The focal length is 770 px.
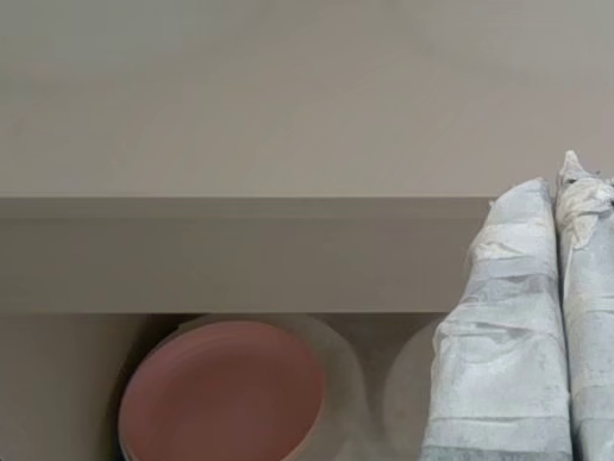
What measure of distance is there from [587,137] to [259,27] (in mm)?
224

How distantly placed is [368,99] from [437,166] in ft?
0.232

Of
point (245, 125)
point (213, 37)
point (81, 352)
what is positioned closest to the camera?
point (245, 125)

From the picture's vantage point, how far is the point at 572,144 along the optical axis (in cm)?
38.6

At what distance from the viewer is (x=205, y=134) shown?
43.3 centimetres

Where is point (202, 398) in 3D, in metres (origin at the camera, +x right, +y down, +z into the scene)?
(-0.097, 0.167, 0.804)

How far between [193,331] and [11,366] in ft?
0.707

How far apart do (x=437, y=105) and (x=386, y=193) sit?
0.077m

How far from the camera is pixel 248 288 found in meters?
0.440

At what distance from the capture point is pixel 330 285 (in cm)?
42.9

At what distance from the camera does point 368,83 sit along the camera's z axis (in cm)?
44.8

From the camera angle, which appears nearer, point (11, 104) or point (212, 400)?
point (11, 104)

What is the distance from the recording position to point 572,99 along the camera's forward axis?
41.3 cm

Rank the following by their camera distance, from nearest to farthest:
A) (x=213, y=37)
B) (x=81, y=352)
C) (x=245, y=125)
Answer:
(x=245, y=125) < (x=213, y=37) < (x=81, y=352)

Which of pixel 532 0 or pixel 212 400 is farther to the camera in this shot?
pixel 212 400

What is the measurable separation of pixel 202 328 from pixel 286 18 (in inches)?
16.22

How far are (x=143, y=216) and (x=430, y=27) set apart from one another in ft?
0.693

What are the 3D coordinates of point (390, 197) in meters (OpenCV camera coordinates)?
(0.042, -0.016, 0.377)

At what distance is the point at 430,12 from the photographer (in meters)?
0.498

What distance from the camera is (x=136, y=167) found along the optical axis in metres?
0.420

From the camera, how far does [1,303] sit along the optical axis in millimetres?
481

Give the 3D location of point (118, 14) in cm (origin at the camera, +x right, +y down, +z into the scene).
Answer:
(-11.6, -13.8, 53.4)

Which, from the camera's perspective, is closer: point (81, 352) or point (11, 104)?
point (11, 104)
